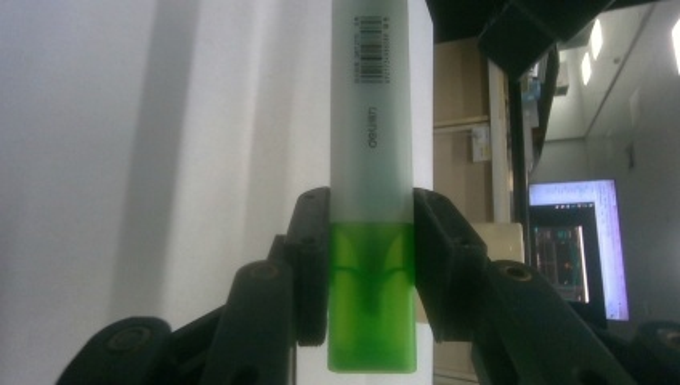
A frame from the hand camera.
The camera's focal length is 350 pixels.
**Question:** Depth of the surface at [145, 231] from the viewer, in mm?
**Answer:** 112 mm

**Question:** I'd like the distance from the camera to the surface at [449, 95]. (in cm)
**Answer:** 165.0 cm

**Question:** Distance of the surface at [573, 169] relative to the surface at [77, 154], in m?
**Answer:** 4.258 m

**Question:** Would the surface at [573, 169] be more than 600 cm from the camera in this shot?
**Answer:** No

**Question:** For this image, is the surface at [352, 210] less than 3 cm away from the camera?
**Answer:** No

